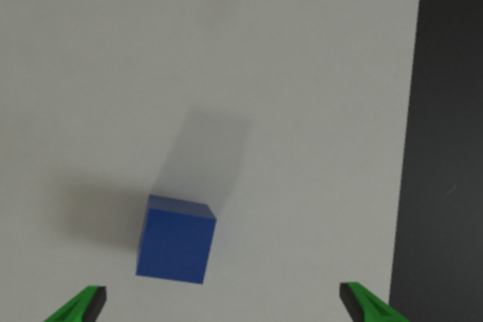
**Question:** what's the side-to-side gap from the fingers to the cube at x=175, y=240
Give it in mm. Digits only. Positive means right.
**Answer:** -19

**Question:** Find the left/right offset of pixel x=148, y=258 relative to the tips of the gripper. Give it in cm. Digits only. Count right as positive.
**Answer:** -2.9

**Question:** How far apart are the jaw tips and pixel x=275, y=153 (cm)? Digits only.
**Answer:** 8.5

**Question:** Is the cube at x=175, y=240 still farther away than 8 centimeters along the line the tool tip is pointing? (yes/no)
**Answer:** no

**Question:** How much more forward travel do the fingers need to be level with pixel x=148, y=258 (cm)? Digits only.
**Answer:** 3.7

